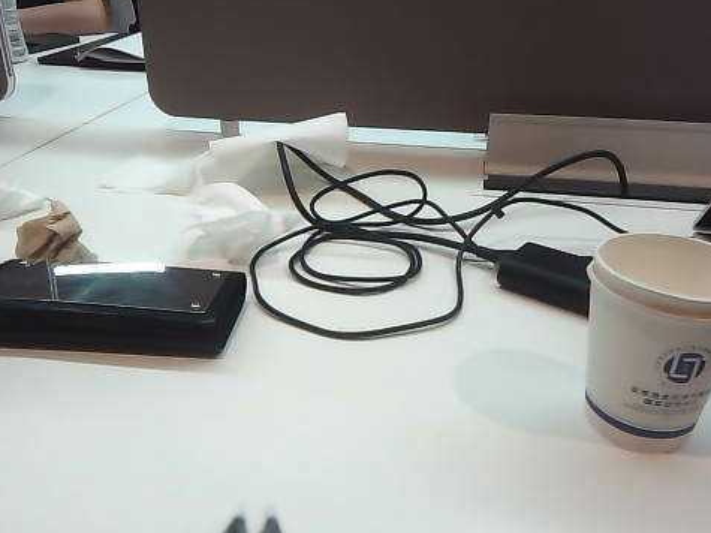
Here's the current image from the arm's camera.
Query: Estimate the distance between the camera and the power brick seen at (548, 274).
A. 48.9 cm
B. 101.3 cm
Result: A. 48.9 cm
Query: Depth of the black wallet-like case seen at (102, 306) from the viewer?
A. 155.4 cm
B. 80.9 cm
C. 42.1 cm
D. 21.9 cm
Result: C. 42.1 cm
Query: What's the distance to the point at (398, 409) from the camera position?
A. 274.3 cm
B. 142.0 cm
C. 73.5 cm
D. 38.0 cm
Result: D. 38.0 cm
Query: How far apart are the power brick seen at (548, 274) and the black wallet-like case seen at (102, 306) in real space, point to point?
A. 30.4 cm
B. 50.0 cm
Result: A. 30.4 cm
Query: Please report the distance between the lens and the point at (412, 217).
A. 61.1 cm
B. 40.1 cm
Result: A. 61.1 cm
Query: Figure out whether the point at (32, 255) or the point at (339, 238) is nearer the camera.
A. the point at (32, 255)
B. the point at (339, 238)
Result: A. the point at (32, 255)
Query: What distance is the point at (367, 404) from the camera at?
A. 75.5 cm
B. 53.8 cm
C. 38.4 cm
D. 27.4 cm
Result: C. 38.4 cm
